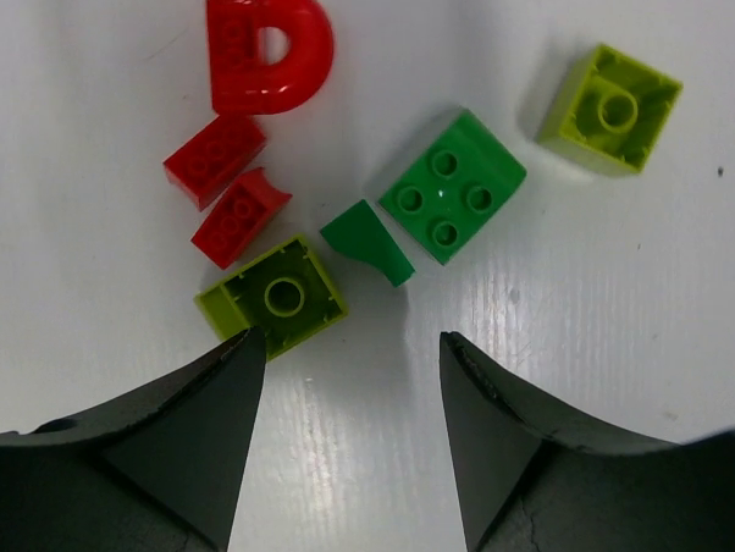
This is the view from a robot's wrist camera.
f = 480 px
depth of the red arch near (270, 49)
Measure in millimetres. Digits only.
166
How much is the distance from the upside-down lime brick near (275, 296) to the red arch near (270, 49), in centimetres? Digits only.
8.5
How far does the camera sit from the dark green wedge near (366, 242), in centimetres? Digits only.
16.3
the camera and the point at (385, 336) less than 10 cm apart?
Nope.
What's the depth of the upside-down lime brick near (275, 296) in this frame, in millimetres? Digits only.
162
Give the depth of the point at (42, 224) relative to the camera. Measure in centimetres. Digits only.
17.3
